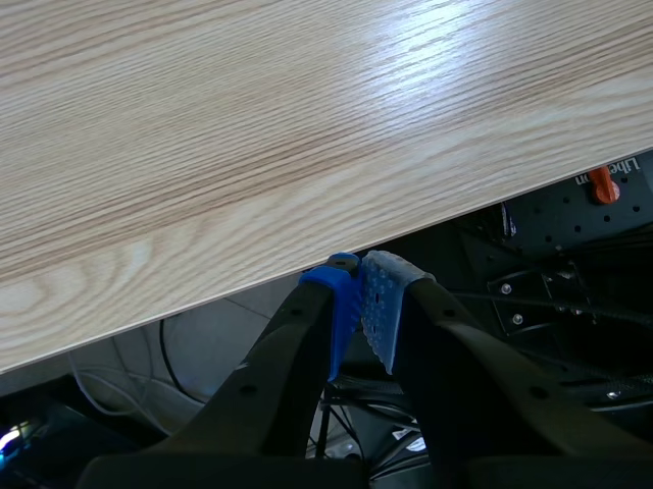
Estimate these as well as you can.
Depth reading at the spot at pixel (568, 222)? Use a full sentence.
The image puts the spot at pixel (568, 222) at a depth of 37.7 cm.
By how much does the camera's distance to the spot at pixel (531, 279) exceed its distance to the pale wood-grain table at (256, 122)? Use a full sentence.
Behind the pale wood-grain table at (256, 122), at a greater camera distance, sits the spot at pixel (531, 279), by 19.0 cm.
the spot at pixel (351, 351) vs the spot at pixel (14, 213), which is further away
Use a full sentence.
Out of the spot at pixel (351, 351) and the spot at pixel (14, 213), the one further from the camera is the spot at pixel (351, 351).
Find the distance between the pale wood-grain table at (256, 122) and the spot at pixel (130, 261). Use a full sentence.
Measured in 3D, the distance from the pale wood-grain table at (256, 122) to the spot at pixel (130, 261) is 8.1 cm.
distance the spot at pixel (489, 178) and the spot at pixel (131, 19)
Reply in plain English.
Straight-line distance, the spot at pixel (489, 178) to the spot at pixel (131, 19): 17.5 cm.
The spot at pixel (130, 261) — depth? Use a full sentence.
From the lens, the spot at pixel (130, 261) is about 17.1 cm away.
